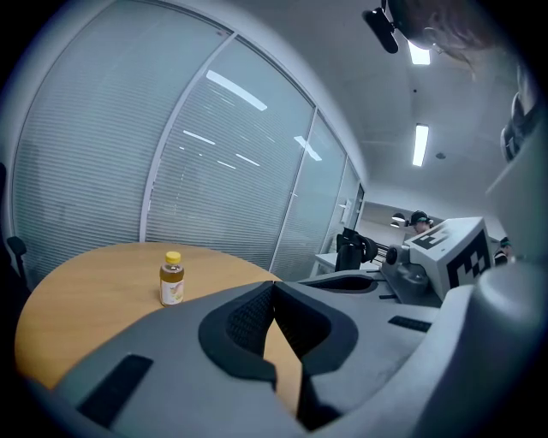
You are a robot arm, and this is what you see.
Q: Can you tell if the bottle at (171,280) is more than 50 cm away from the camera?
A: no
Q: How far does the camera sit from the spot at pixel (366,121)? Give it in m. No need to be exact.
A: 1.98 m
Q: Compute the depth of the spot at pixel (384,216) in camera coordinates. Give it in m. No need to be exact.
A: 3.22 m
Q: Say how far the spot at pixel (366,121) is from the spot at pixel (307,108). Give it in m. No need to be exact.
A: 2.03 m
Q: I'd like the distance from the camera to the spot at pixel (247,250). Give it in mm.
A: 1075 mm
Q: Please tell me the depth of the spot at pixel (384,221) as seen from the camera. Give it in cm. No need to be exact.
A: 323 cm
